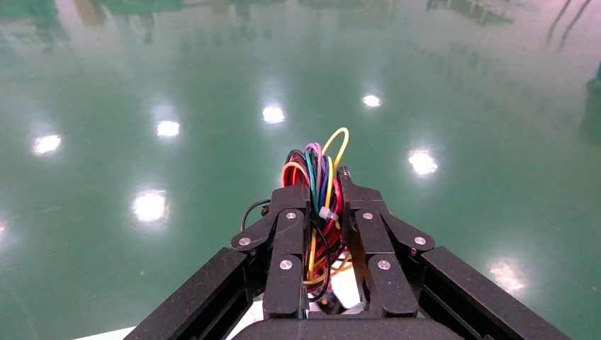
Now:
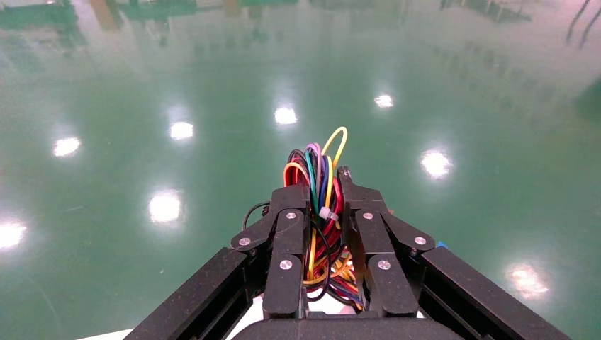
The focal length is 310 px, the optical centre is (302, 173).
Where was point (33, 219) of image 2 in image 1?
[7, 220]
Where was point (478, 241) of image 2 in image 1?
[460, 240]
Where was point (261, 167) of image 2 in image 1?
[246, 167]
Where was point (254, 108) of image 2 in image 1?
[240, 106]
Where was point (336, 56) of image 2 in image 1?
[324, 55]
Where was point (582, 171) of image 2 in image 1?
[561, 171]
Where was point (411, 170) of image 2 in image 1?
[397, 169]
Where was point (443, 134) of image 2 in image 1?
[428, 134]
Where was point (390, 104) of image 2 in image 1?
[376, 104]
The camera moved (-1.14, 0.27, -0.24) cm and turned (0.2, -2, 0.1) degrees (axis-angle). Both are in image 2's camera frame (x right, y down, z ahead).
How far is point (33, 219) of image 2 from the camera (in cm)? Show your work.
Match in image 1: (7, 220)
Lens distortion: small
Without the rotation = (7, 220) rotated by (-0.2, 2, -0.1) degrees = (27, 220)
Disparity in x = 27 − 33 = -6 px, too small to triangulate
Estimated depth ≈ 89.6 cm
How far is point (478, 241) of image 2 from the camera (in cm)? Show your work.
Match in image 1: (460, 240)
Lens distortion: small
Without the rotation = (460, 240) rotated by (-0.2, 2, -0.1) degrees = (474, 242)
Disparity in x = 474 − 478 = -4 px, too small to triangulate
Estimated depth ≈ 85.6 cm
